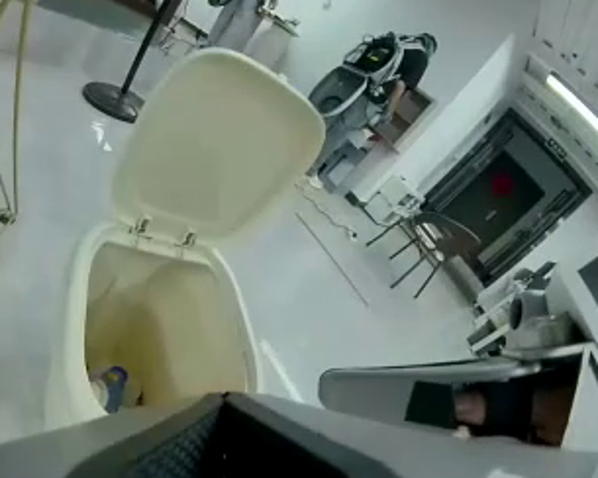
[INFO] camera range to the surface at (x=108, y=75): 1.5 metres.
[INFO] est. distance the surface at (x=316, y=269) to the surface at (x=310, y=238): 0.3 metres.
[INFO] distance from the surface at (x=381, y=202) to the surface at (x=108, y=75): 2.8 metres.
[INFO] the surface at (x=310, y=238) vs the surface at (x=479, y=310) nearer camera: The surface at (x=310, y=238).
